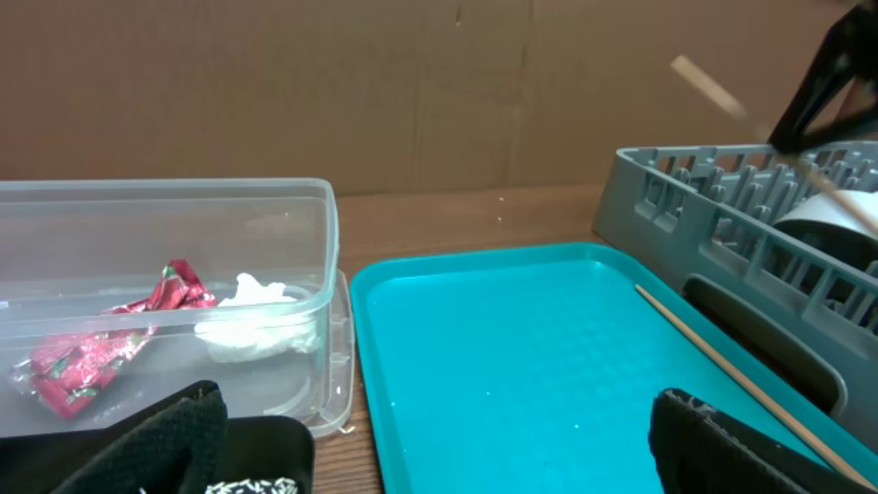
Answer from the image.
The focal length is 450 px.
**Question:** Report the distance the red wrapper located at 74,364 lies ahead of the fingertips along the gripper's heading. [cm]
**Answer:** 13.7 centimeters ahead.

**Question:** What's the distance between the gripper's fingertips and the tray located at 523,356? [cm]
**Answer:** I'd put it at 27.8 centimeters.

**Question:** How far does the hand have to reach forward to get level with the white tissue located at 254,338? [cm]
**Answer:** 12.2 centimeters along the approach axis.

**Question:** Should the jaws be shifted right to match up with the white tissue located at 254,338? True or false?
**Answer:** False.

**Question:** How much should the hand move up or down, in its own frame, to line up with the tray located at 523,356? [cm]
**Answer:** The gripper's vertical error to the tray located at 523,356, expressed in its own frame, is 16.4 centimeters down.

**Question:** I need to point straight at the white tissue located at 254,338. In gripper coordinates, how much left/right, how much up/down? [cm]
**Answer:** It's 9.9 centimeters left and 7.6 centimeters down in the gripper's frame.

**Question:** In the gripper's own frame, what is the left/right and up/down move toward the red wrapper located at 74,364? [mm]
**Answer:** Aligning the claw with the red wrapper located at 74,364 in gripper coordinates takes 220 millimeters left and 107 millimeters down.

